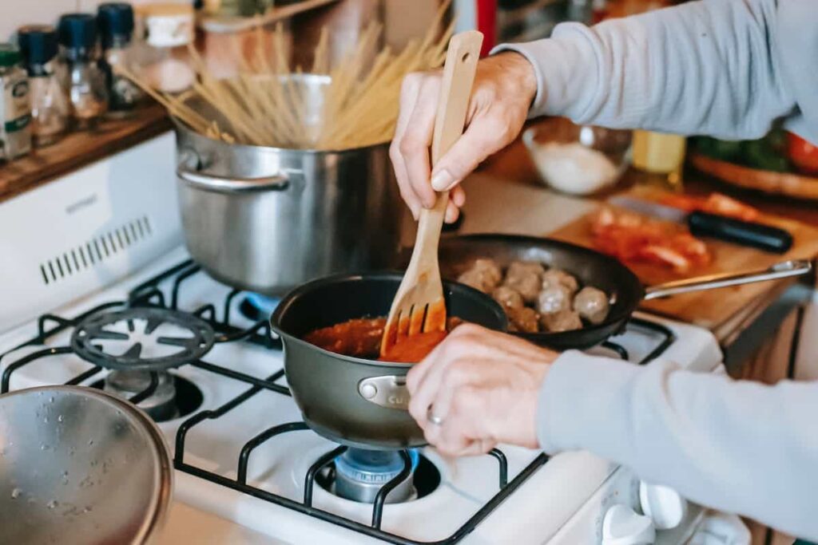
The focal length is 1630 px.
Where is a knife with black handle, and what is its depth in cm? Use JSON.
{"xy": [714, 225], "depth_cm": 187.9}
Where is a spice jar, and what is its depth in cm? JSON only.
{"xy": [44, 84], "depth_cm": 159.7}
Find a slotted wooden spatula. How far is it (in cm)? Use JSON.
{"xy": [424, 256], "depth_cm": 138.5}
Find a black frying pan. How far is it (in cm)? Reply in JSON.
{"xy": [586, 277], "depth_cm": 164.1}
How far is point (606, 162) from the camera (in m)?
1.987
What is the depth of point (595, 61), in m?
1.502
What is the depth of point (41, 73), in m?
1.585
